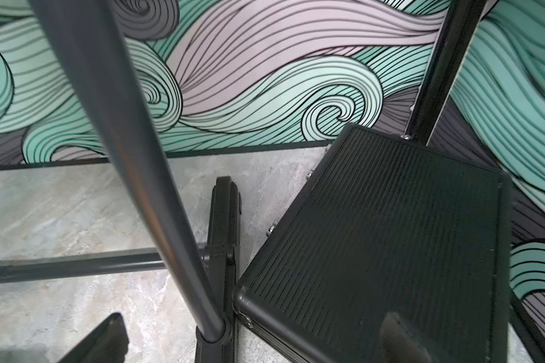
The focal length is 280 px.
Q: How far back from the lens is the black ribbed case at pixel column 380, row 235? No need to be exact.
A: Roughly 0.29 m from the viewpoint.
Q: How far does the black ribbed case at pixel column 380, row 235 sit to either side of the jaws? No need to be exact.
A: 0.14 m right or so.
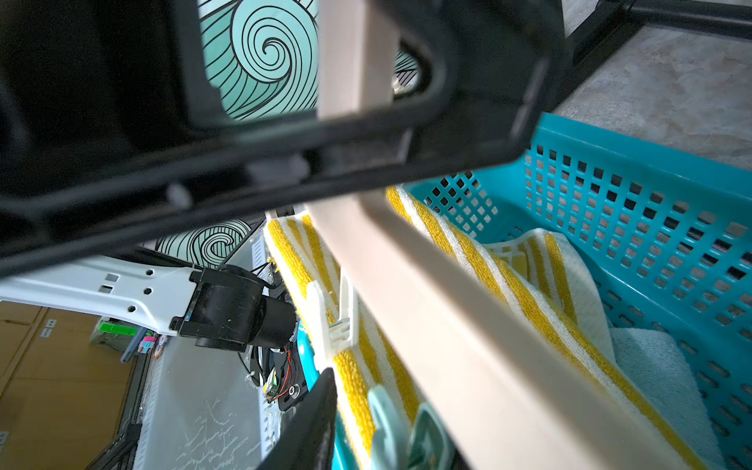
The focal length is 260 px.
Q: How far back from the lens is the yellow-and-white striped towel at pixel column 354, row 378? No need to be exact.
A: Roughly 0.11 m from the viewpoint.
Q: How far does the pale-blue terry towel at pixel column 658, row 374 sit to either side of the jaws? No need to be exact.
A: 0.16 m right or so.
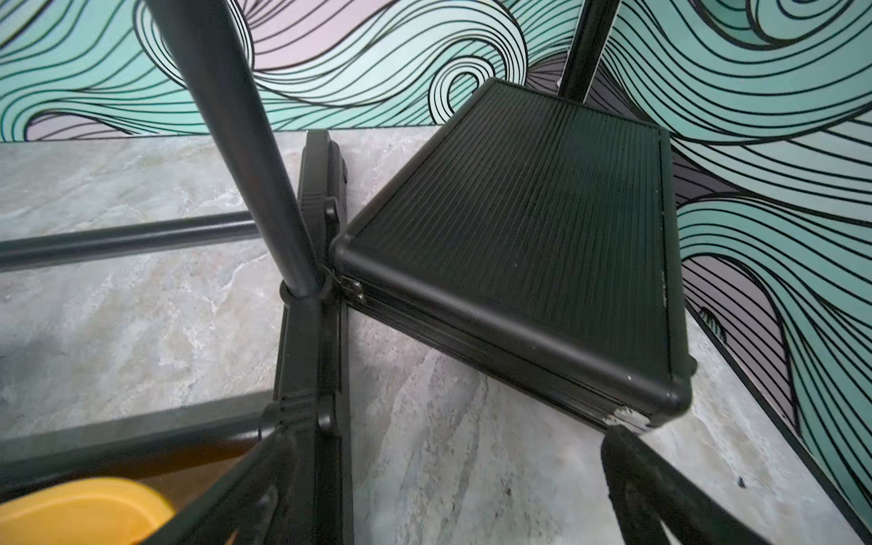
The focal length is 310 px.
Q: How far back from the lens is the black ribbed case at pixel column 543, row 245? No need to be exact.
A: Roughly 0.22 m from the viewpoint.
Q: How far does the black ribbed case at pixel column 543, row 245 sit to either side of the jaws? No need to be exact.
A: 0.07 m right or so.
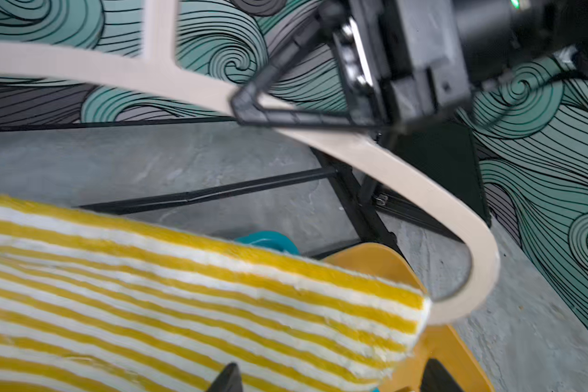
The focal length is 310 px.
Q: How far back from the lens is the striped towel at pixel column 134, row 319? No need to be exact.
A: Roughly 0.19 m from the viewpoint.
Q: How far does the striped towel at pixel column 134, row 319 sit to either side of the jaws? No need to be exact.
A: 0.12 m left or so.
